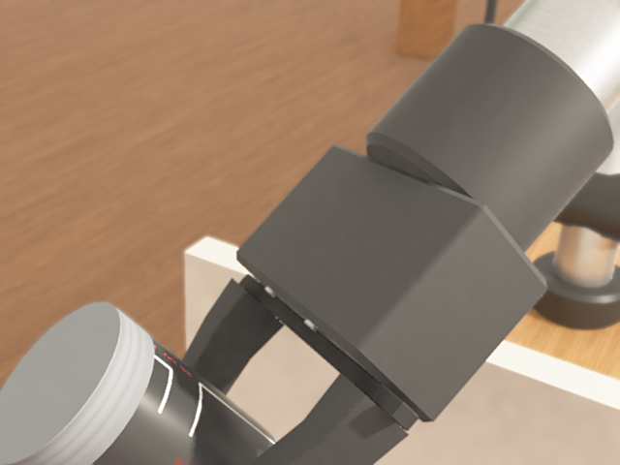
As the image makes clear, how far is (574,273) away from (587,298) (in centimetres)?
2.4

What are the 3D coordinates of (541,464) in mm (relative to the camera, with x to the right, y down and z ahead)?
(106, 107, 417)

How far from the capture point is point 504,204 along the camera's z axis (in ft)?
0.98

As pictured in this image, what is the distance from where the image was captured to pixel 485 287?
0.28m

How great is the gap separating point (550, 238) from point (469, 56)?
64.5 cm

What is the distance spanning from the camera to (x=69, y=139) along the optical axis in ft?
9.24

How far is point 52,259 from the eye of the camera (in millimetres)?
2192

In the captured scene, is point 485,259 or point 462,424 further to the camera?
point 462,424

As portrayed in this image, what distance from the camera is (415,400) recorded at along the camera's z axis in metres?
0.28

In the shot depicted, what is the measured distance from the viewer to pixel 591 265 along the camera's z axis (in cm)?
76.6

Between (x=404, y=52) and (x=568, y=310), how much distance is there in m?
3.08

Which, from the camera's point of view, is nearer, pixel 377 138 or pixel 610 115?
pixel 377 138

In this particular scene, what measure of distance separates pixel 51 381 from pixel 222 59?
3.39 meters

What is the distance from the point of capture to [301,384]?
474 mm

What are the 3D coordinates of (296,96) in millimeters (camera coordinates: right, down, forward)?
(-47, -490, 3263)

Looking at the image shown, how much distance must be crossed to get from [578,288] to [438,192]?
1.707 feet

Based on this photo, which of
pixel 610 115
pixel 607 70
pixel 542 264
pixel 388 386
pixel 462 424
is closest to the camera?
pixel 388 386

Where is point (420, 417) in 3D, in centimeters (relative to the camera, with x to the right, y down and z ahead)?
(3.5, 5.9, 28.9)

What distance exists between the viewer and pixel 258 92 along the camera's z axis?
3276mm

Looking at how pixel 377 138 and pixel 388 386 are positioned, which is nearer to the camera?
pixel 388 386

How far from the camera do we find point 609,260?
769 millimetres

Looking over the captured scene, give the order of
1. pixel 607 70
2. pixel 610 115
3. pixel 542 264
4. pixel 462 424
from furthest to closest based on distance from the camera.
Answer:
1. pixel 542 264
2. pixel 610 115
3. pixel 462 424
4. pixel 607 70

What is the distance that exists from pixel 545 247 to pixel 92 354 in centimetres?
69.9
